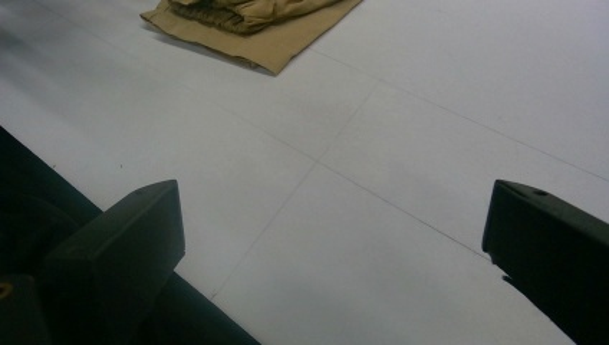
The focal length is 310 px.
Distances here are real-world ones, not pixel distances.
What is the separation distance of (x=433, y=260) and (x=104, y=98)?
0.898 feet

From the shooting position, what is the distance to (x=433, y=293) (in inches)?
6.82

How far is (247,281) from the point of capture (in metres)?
0.181

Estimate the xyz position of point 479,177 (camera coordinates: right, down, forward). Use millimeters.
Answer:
(117, 3, 207)

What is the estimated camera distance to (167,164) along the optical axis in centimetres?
22.1

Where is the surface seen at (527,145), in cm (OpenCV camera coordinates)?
(15.8, -1.9, 21.7)

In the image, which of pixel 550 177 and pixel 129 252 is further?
pixel 550 177

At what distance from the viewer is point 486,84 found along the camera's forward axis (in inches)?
9.64

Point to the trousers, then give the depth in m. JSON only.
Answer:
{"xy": [253, 25], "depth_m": 0.266}

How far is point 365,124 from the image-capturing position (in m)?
0.231

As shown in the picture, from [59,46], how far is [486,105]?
37.2cm

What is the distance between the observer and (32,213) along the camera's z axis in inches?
8.03

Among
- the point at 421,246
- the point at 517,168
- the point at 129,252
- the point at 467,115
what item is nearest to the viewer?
the point at 129,252

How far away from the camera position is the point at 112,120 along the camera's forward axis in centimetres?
24.2

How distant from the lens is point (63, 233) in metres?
0.199

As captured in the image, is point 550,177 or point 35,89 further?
point 35,89

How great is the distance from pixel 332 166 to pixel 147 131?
143 mm

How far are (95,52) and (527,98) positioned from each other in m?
0.367
